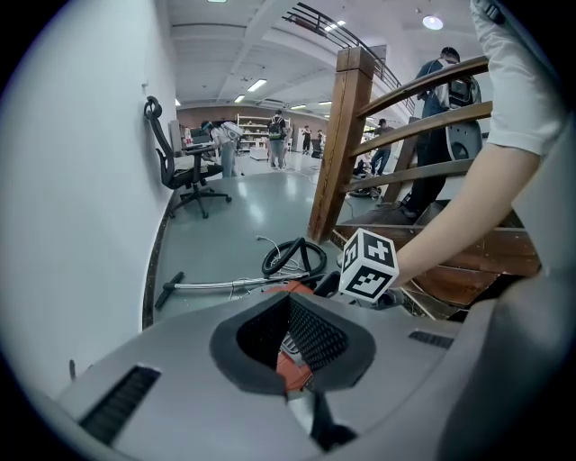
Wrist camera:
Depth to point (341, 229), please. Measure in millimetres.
Estimated at 1020 millimetres.
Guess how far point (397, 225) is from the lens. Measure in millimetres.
It's 659 millimetres away.
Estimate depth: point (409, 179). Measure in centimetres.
Roughly 46.4 centimetres.
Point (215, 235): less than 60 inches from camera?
Yes
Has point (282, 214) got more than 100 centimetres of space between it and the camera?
Yes
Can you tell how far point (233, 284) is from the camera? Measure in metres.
About 0.674 metres from the camera.
